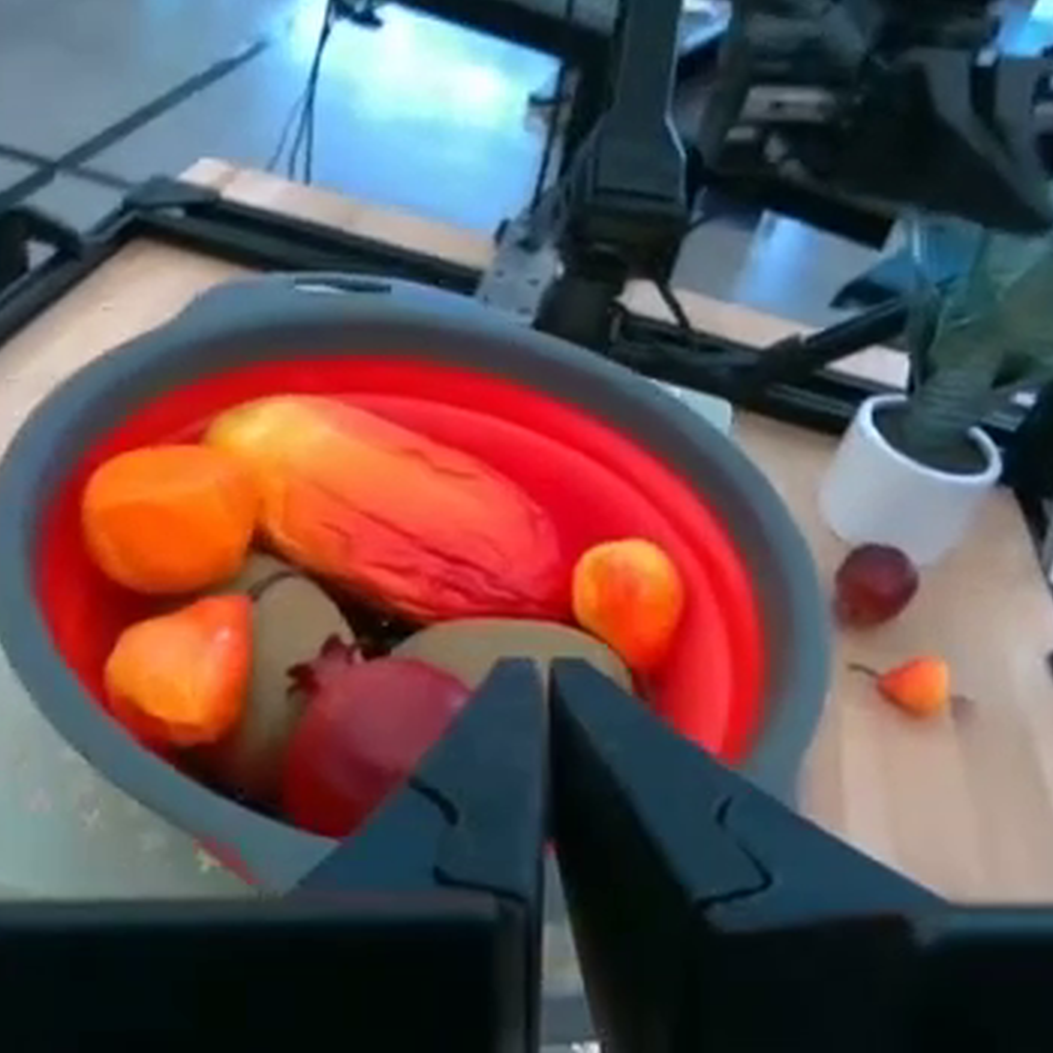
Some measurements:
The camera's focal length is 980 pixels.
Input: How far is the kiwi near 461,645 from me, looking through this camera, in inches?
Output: 9.9
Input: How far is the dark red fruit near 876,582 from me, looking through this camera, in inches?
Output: 22.5
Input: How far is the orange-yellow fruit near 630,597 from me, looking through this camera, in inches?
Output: 10.5
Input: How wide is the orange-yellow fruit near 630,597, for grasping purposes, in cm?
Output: 3.2
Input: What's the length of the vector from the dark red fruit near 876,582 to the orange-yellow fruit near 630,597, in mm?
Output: 367
